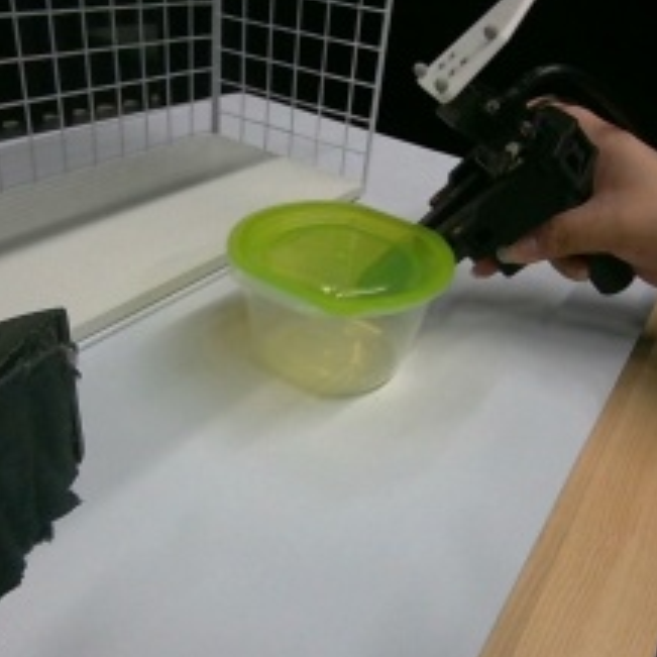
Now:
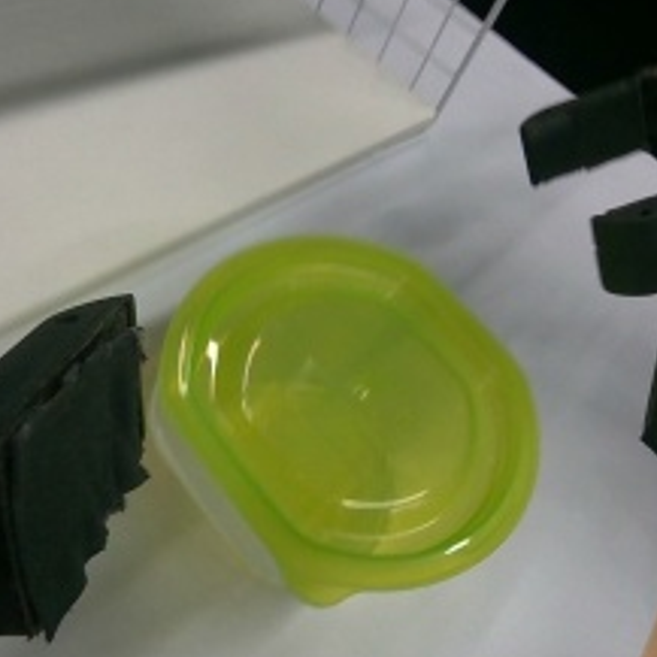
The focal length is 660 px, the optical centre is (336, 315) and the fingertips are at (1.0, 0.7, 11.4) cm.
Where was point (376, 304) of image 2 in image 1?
[340, 226]
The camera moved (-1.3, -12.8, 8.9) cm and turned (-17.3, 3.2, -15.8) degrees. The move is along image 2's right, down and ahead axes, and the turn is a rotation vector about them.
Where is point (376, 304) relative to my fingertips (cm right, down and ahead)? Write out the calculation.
Same point in image 1: (340, 226)
Lens distortion: small
With the camera's turn undone = (340, 226) rotated by (17.3, -3.2, 15.8) degrees = (358, 10)
Shift in y = 10 - 304 = -294 px
Pixels from centre = 10 - 315 = -305 px
Depth = (focal length * move down - pixels from centre * move ahead) / shift = (660 * (-12.8) - (-305) * 8.9) / (-294) = (-8448 - (-2714.5)) / (-294) = -5733.5 / (-294) = 19.5 cm
Right of the camera = (x - centre x) * depth / focal length = (376 - 336) * 19.5 / 660 = 1.2 cm
Down from the camera = (y - centre y) * depth / focal length = (304 - 315) * 19.5 / 660 = -0.3 cm
Offset = (right, down, depth) - fingertips = (1.2, -0.3, 19.5) - (1.0, 0.7, 11.4) = (0.2, -1.0, 8.1) cm
Would the fingertips close on that exact spot? no
